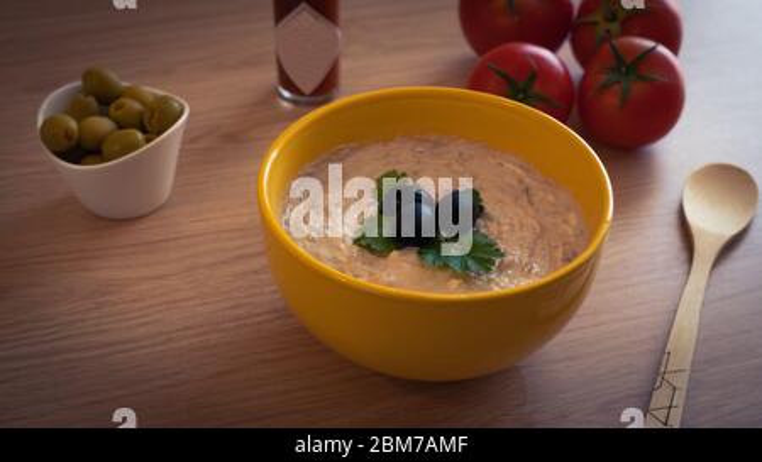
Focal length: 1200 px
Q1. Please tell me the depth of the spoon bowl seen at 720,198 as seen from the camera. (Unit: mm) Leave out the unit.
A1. 614

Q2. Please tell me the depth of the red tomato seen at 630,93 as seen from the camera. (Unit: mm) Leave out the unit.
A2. 632

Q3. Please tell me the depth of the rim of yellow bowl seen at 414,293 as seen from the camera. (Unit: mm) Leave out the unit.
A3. 458

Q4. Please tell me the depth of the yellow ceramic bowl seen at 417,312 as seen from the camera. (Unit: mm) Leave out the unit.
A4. 461

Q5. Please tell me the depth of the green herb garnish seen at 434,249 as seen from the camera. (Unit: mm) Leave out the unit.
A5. 507

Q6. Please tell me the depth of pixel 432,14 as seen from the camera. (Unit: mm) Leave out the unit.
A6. 773

